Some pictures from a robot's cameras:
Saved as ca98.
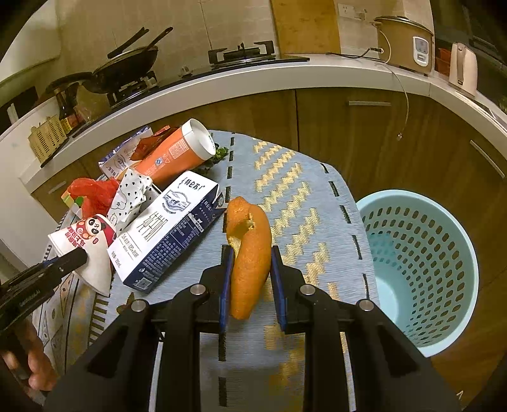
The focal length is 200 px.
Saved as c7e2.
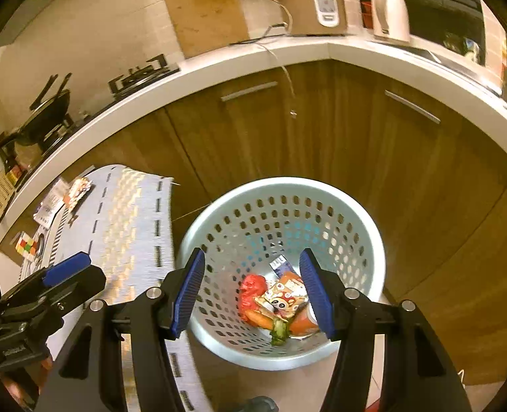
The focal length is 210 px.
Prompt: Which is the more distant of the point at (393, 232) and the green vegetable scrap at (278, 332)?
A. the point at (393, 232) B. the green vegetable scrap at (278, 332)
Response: A

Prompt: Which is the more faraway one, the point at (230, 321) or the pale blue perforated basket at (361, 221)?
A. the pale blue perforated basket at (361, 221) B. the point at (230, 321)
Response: B

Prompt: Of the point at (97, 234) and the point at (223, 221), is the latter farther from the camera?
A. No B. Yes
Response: B

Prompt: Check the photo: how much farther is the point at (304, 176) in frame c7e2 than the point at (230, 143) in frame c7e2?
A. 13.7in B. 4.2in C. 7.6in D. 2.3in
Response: C

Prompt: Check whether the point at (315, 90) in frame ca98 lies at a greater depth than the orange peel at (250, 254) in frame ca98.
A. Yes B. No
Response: A

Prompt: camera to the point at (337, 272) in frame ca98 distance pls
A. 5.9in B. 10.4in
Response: A

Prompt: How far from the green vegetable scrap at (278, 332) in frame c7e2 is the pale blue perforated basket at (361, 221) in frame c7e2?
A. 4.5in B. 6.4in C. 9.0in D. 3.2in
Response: C

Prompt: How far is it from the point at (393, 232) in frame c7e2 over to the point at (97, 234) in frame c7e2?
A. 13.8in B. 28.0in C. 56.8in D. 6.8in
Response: B

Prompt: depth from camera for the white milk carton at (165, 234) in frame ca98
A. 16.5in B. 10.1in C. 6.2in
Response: C

